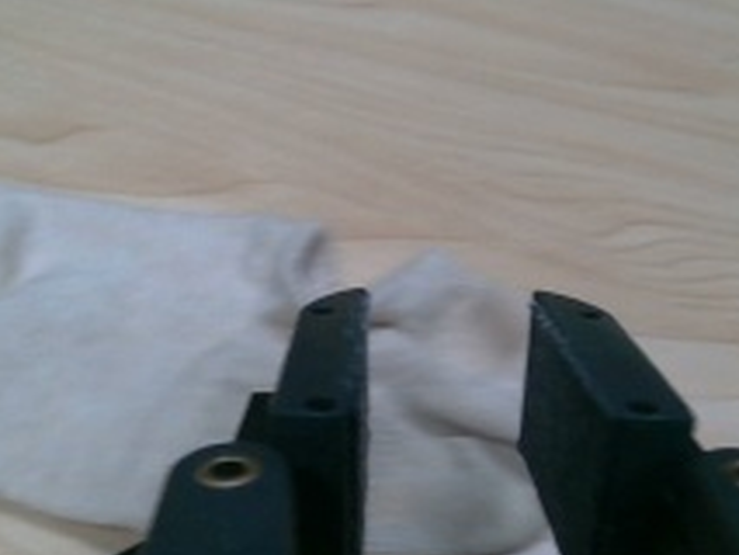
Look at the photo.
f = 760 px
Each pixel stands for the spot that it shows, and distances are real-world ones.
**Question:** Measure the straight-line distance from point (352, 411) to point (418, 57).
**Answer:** Approximately 19.3cm.

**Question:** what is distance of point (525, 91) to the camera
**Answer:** Approximately 23.9cm.

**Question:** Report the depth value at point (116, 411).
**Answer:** Approximately 15.9cm.

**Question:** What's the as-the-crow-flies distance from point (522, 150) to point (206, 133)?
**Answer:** Approximately 9.1cm.

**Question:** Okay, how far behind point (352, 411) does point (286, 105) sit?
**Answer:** Approximately 15.3cm.

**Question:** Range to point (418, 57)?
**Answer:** Approximately 24.9cm.

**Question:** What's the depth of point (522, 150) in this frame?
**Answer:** Approximately 22.1cm.

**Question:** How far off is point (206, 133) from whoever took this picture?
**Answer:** Approximately 21.9cm.

